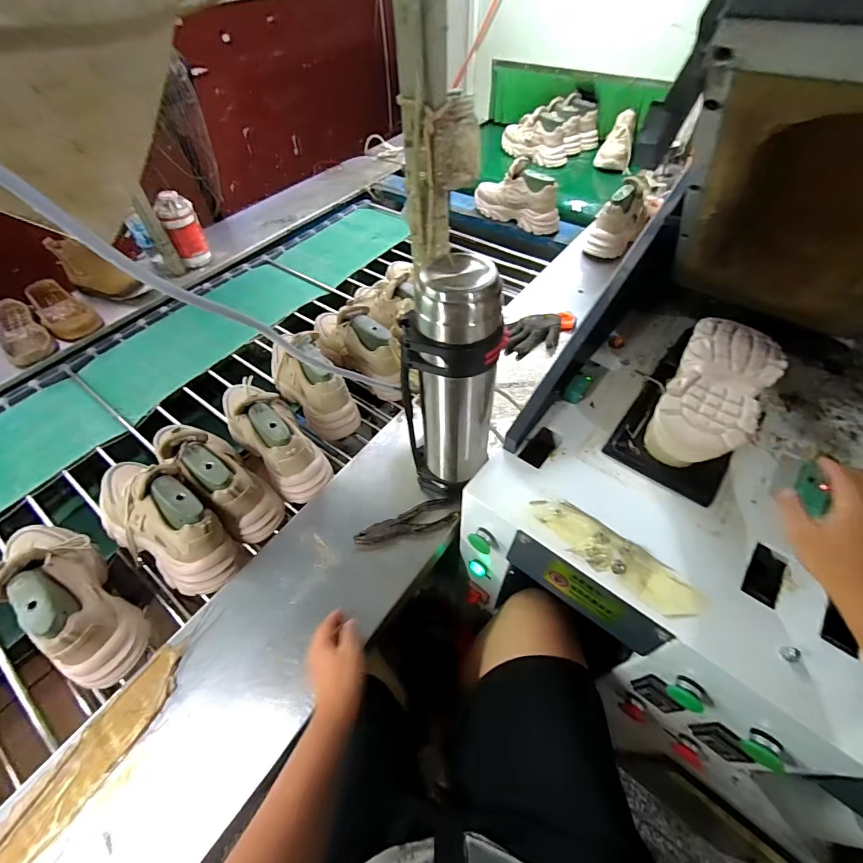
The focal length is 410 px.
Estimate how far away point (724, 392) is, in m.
0.54
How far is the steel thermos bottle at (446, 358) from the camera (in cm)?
58.4
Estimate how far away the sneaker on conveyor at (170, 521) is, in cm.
66.7
